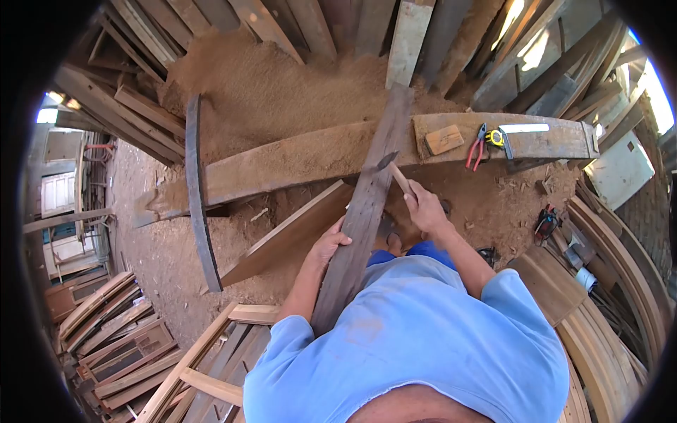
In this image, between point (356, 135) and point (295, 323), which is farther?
point (356, 135)

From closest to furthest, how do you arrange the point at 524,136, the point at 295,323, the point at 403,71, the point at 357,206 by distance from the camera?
the point at 295,323 < the point at 357,206 < the point at 524,136 < the point at 403,71

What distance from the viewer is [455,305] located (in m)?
0.303

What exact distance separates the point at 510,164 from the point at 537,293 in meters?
0.866

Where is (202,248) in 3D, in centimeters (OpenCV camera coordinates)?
(-66.2, 12.2, 77.5)

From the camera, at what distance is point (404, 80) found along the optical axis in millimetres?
923

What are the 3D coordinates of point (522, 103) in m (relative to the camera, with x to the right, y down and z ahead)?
(1.100, -0.764, 0.948)

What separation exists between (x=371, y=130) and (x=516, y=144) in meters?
0.564

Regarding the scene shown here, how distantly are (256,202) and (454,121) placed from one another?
1.311 m

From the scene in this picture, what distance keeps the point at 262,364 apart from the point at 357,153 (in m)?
0.641

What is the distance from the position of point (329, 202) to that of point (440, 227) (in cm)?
52.6

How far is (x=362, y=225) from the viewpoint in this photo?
1.770 ft

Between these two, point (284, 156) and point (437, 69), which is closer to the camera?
point (284, 156)

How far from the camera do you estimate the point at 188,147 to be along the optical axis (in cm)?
74.4

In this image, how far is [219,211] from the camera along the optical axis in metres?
1.359

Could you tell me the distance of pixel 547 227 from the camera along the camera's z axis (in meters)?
1.093

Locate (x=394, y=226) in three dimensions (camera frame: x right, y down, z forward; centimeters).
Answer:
(23.7, 3.9, 128.2)

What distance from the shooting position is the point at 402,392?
0.550ft

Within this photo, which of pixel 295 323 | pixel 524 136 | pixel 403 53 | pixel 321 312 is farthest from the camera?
pixel 403 53

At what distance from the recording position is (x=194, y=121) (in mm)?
731

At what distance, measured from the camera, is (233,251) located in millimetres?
1557

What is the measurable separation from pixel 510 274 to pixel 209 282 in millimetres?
1065
